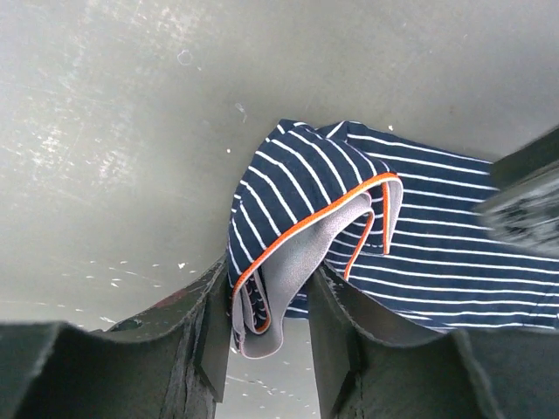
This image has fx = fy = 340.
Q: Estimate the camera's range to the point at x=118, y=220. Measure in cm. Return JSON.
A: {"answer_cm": 13.7}
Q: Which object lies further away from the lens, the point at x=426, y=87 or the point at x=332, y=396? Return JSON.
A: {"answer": "point at x=426, y=87"}
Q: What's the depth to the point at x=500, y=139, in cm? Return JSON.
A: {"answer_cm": 17.1}
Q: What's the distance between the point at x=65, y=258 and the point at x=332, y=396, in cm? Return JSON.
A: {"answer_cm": 11.7}
